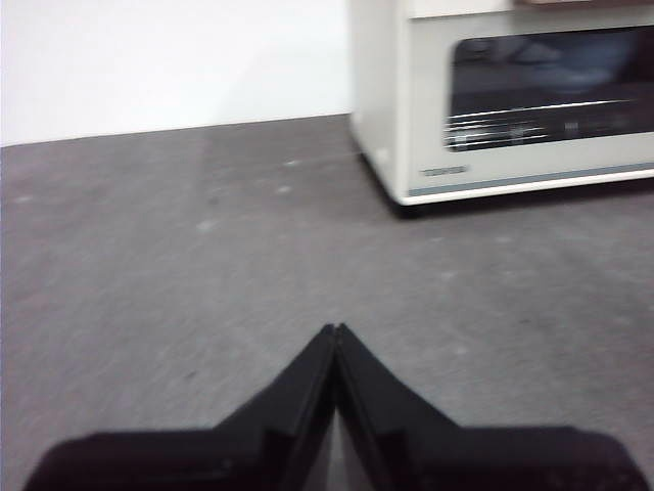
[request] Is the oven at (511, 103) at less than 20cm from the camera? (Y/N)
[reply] N.
